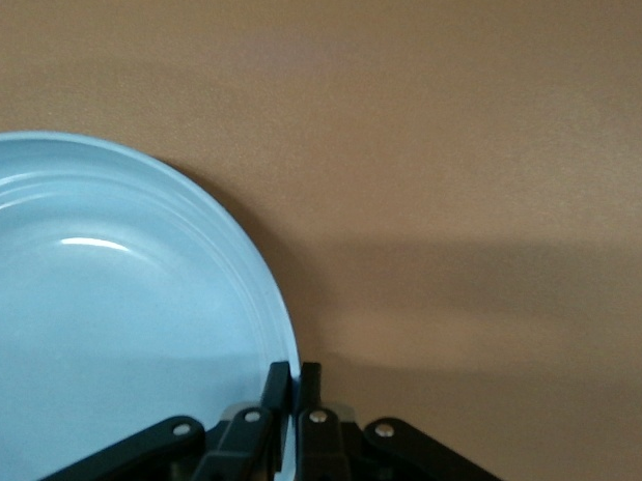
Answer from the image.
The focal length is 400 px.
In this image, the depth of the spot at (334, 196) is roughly 16.6 cm.
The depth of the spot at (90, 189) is 15.4 cm.
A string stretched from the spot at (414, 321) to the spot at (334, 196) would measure 6.3 cm.
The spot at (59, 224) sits 15.9 cm from the camera.
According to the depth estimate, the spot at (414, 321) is 17.0 cm from the camera.
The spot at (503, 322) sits 17.0 cm from the camera.
